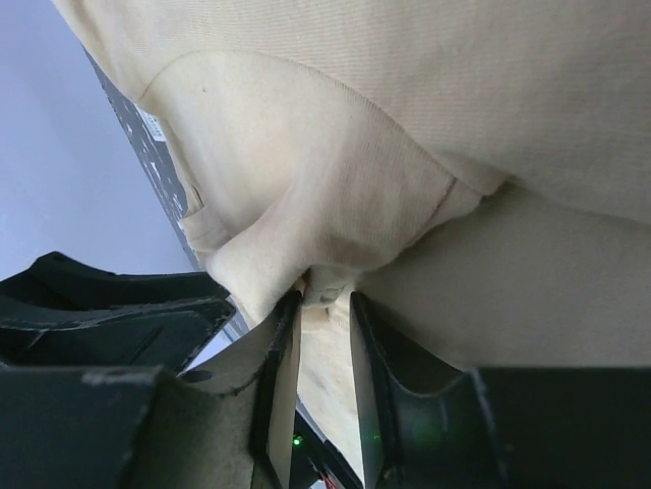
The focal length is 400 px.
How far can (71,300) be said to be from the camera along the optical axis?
24.5cm

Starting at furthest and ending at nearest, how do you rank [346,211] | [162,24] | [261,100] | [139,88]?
[139,88] > [162,24] > [261,100] > [346,211]

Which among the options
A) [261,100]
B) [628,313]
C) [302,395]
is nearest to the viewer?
[628,313]

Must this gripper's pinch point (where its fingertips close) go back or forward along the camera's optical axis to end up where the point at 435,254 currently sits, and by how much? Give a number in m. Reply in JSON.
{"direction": "back", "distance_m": 0.053}

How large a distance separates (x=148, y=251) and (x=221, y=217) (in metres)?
0.35

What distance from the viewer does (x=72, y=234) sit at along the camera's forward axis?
47.4 cm

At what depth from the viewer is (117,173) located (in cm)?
46.8

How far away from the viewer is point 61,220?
1.511 feet

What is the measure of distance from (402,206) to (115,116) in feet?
1.52

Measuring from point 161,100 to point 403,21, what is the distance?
0.18 meters

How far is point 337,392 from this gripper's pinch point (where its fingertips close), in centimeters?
10.7

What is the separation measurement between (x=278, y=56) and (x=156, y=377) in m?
0.09

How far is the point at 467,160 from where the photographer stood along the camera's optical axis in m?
0.07

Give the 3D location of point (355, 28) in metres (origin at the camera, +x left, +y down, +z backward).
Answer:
(-0.005, -0.042, -0.075)

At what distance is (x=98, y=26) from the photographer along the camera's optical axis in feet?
0.64

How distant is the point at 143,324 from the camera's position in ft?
0.65

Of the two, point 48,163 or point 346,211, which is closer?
point 346,211

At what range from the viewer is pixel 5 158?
0.41 metres

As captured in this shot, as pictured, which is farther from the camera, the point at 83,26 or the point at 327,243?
the point at 83,26

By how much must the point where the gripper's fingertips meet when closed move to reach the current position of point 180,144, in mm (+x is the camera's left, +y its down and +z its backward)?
(87, -82, -87)

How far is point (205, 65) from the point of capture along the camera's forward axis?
0.464 ft

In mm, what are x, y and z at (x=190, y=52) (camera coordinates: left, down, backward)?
(51, -72, -144)

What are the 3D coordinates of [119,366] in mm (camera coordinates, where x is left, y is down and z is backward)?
(106, 59, -200)

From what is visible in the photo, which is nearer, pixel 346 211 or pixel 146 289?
pixel 346 211

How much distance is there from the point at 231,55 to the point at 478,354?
112 mm

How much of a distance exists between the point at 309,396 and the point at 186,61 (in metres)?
0.24

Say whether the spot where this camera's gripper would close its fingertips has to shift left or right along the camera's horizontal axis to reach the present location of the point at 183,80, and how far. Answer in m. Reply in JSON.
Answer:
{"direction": "left", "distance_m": 0.060}
